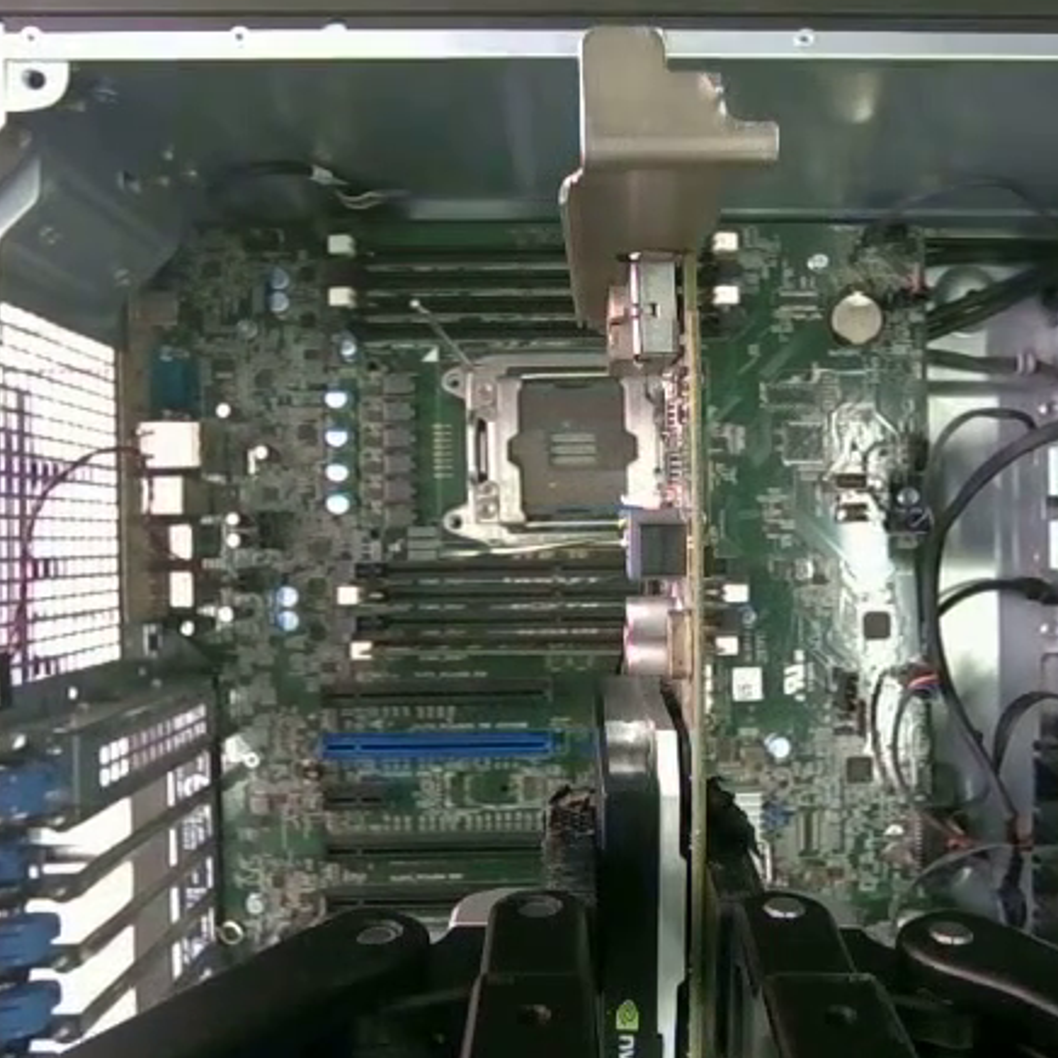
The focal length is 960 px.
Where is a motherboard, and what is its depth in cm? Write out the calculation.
Location: (406, 471)
Opposite edges: (145, 589), (909, 558)
Apparent size = √((909 - 145)² + (589 - 558)²) = 765 px
Physical size ≈ 29.8 cm
Depth = focal length · physical size / apparent size = 960 · 29.8 / 765 = 37.4 cm
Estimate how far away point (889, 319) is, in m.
0.384
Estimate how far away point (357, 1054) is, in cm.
9.3
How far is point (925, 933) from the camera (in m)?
0.101
